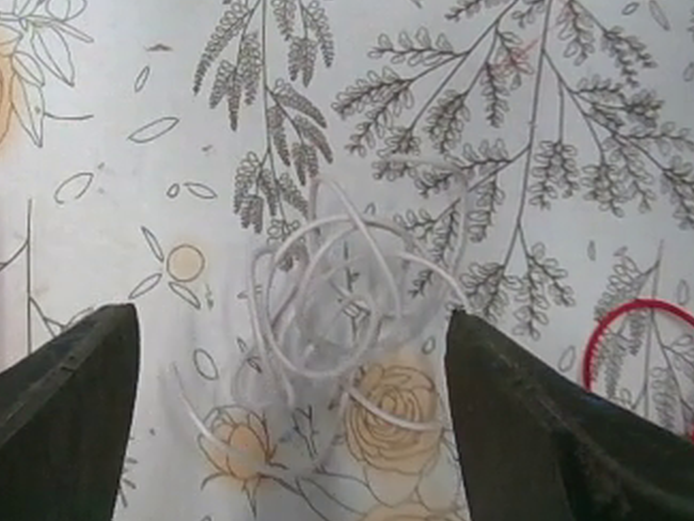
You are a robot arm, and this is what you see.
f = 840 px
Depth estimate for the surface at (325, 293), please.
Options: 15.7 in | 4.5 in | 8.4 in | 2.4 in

8.4 in

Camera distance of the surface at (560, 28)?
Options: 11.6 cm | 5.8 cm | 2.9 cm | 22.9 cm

22.9 cm

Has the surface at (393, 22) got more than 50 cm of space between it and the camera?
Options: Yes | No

No

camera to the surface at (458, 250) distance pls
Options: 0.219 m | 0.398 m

0.219 m

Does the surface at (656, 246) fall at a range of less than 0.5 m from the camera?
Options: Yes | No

Yes

